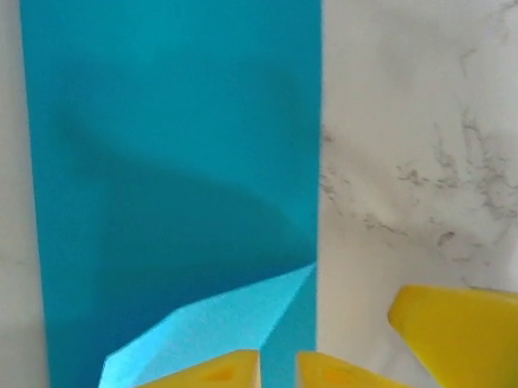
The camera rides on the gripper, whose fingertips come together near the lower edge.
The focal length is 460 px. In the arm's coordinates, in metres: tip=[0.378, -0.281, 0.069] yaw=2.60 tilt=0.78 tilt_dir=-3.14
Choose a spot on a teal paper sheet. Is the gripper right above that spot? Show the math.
Teal paper sheet: at (172, 58)
Going straight down, the gripper lands at: (156, 308)
Gap right in the picture ≈ 0.006 m
Gap up in the picture ≈ 0.073 m
Picture right, in the arm's axes = (cos(yaw), sin(yaw)) = (cos(2.60), sin(2.60)) = (-0.857, 0.516)
Picture up, in the arm's axes = (-sin(yaw), cos(yaw)) = (-0.516, -0.857)
Move = gap right × picture right + gap up × picture up = 0.006 × (-0.857, 0.516) + 0.073 × (-0.516, -0.857) = (-0.043, -0.059) m
Target = tip + move = (0.378, -0.281) + (-0.043, -0.059) = (0.335, -0.340) m
Length of the move = √((-0.043)² + (-0.059)²) = 0.073 m
Lined up (within 0.02 m)? 0.073 ≥ 0.02, so no
